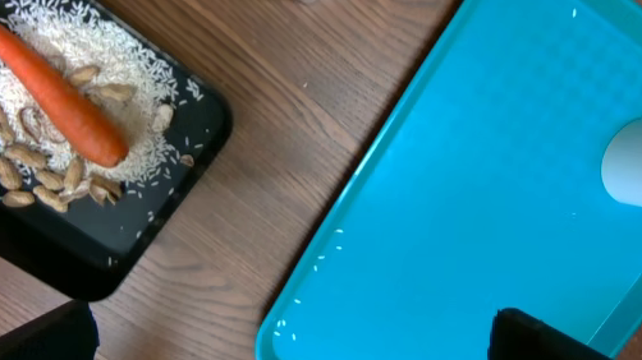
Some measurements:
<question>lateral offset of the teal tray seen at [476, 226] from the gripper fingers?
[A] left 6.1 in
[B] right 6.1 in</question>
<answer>[B]</answer>
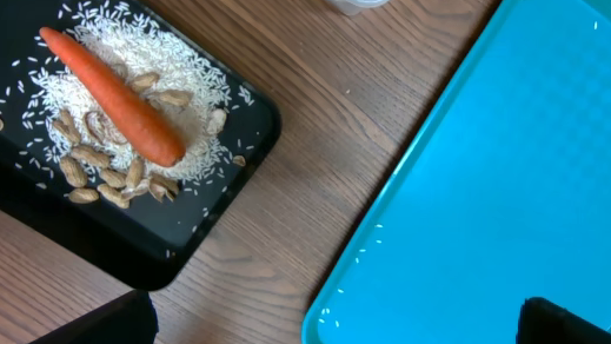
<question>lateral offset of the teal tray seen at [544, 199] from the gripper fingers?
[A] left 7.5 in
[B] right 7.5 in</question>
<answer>[B]</answer>
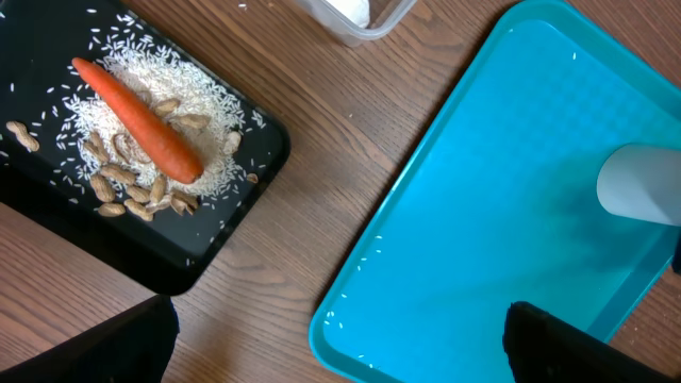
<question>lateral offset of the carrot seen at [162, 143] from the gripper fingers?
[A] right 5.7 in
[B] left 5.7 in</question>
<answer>[B]</answer>
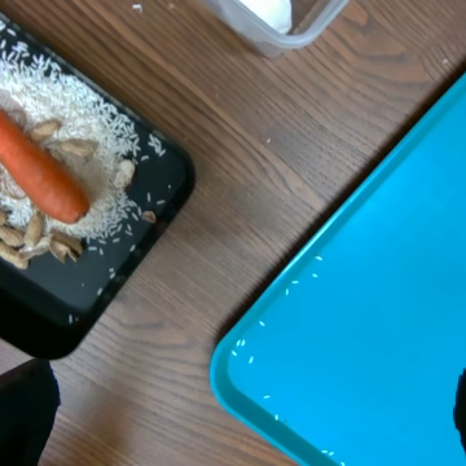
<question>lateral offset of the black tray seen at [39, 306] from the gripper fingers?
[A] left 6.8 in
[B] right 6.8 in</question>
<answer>[A]</answer>
